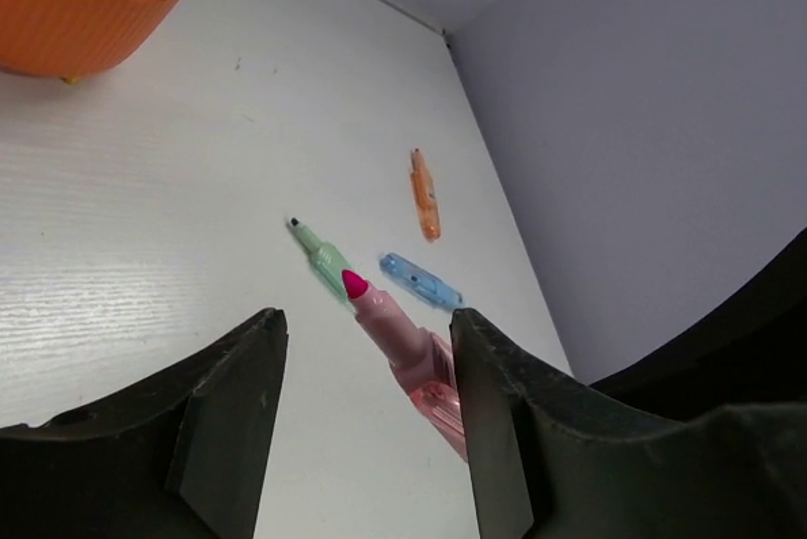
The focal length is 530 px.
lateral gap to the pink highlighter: Right by 14 mm.
